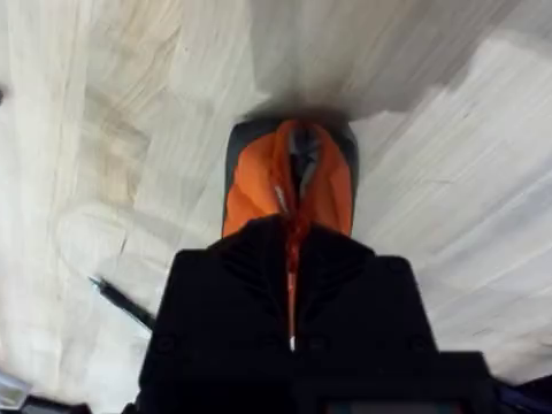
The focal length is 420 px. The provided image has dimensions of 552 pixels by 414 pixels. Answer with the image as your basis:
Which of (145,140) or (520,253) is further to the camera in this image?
(520,253)

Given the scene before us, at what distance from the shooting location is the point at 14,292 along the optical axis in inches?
20.54

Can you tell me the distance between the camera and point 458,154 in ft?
0.812

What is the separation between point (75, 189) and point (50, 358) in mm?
505

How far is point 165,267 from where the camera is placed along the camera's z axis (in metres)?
0.410

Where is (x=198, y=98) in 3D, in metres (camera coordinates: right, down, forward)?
(-0.046, -0.064, 0.249)

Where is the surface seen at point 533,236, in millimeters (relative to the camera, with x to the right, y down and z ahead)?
(180, 21, 290)

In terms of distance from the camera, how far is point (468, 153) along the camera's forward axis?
24.6 cm

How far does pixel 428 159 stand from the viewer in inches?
10.00

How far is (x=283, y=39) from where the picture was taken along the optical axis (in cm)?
21.1

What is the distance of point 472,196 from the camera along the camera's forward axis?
10.68 inches

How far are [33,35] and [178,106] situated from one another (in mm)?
85

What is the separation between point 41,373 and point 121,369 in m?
0.210

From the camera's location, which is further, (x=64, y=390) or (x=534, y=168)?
(x=64, y=390)

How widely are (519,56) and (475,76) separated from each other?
0.020 metres

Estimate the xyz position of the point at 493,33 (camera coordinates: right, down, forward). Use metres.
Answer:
(0.101, -0.080, 0.191)

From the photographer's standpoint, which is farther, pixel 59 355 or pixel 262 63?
pixel 59 355

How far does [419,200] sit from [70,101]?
0.235 metres

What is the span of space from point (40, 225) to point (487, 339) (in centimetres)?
44.1

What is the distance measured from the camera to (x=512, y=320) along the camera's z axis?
0.379m

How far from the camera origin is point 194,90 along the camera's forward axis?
24.5 centimetres

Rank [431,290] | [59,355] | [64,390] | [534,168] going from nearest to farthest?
1. [534,168]
2. [431,290]
3. [59,355]
4. [64,390]

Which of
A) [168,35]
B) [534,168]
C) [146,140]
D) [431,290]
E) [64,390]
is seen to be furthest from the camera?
[64,390]
